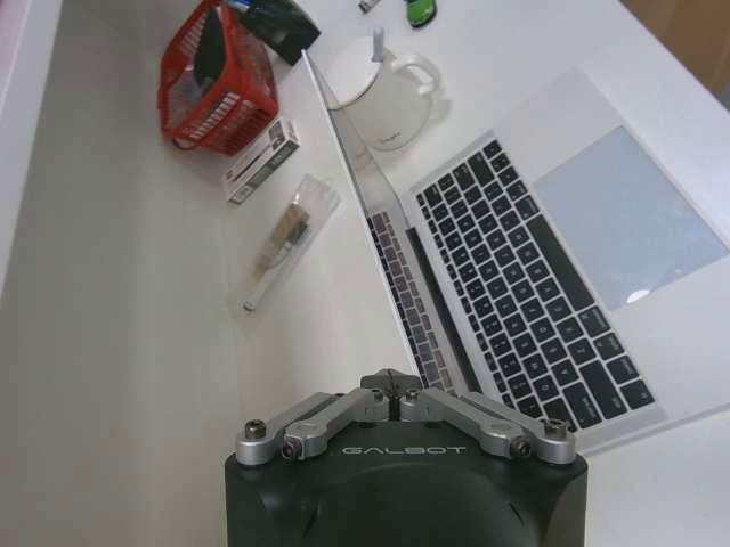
**Depth order question: does the spot at pixel (493, 283) come after the spot at pixel (137, 133) going away from the camera? (yes/no)**
no

**Depth order question: does the spot at pixel (331, 177) come after the spot at pixel (87, 339) going away from the camera? (yes/no)**
yes

**Depth order question: does the spot at pixel (552, 264) come after the spot at pixel (213, 234) going away from the camera? (yes/no)**
no

